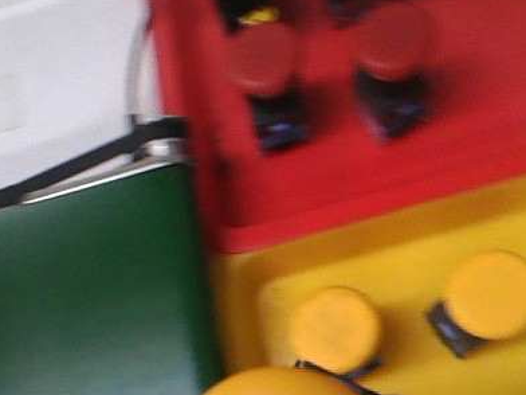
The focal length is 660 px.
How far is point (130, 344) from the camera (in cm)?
29.7
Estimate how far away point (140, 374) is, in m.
0.293
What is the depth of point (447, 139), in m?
0.371
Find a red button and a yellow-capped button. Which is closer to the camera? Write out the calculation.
Red button: pixel (395, 31), depth ≈ 30.8 cm
Yellow-capped button: pixel (334, 328), depth ≈ 27.8 cm
Comparison: 27.8 < 30.8
Answer: yellow-capped button
